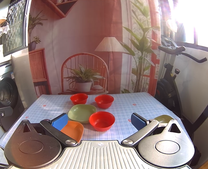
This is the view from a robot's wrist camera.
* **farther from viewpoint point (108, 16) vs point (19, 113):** Point (19, 113)
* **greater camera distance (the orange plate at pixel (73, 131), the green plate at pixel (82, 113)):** The green plate
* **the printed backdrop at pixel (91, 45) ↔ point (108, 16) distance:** 292 millimetres
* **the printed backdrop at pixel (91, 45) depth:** 712 millimetres
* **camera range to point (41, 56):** 712 millimetres
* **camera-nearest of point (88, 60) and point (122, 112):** Point (122, 112)
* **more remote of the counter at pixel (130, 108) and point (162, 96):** Point (162, 96)
